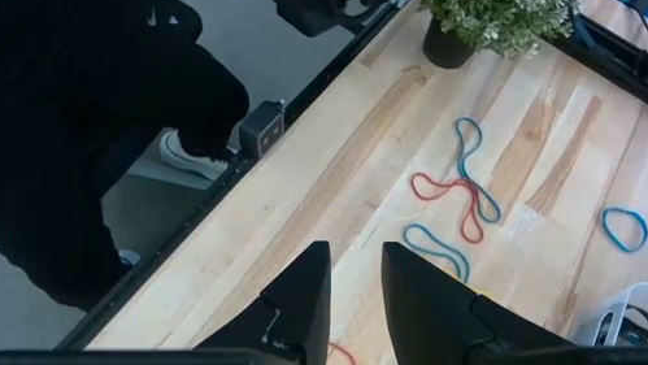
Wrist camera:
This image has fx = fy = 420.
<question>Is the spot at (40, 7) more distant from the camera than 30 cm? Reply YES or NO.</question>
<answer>YES</answer>
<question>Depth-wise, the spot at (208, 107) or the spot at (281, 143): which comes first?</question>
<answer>The spot at (281, 143) sits closer.</answer>
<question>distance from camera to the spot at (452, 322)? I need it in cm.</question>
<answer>It's roughly 6.7 cm from the lens.</answer>
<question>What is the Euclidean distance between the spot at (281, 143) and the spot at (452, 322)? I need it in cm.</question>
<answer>I'd say 44.3 cm.</answer>
